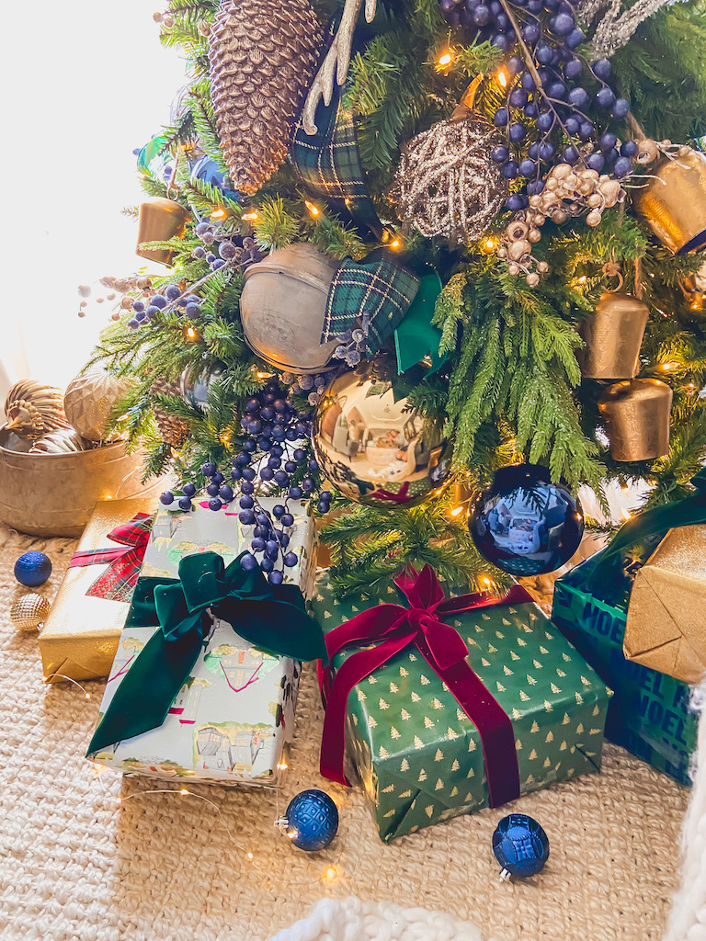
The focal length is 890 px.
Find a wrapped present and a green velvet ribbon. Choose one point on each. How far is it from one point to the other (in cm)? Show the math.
Wrapped present: pixel (449, 701), depth ≈ 95.4 cm
Green velvet ribbon: pixel (189, 633), depth ≈ 97.9 cm
Difference in the image plane ≈ 29.3 cm
Depth difference = 97.9 - 95.4 = 2.5 cm
Distance = √(difference in the image plane² + depth difference²) = √(29.3² + 2.5²) = 29.4 cm
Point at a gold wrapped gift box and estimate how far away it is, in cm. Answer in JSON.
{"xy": [85, 615], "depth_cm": 109.4}
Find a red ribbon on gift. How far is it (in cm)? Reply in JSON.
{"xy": [440, 661], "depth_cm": 99.0}
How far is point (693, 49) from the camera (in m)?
0.793
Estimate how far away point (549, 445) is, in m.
0.882
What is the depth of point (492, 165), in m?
0.832
